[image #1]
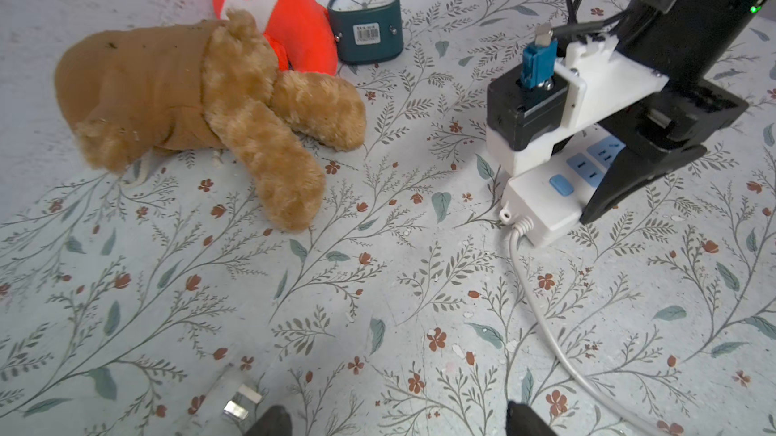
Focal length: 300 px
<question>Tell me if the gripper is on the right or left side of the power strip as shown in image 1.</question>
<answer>left</answer>
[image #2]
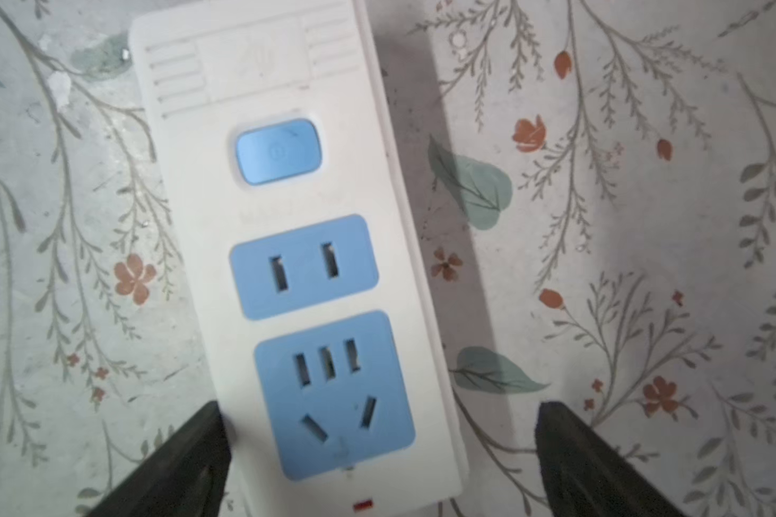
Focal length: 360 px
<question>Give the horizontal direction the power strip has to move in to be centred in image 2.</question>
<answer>right</answer>
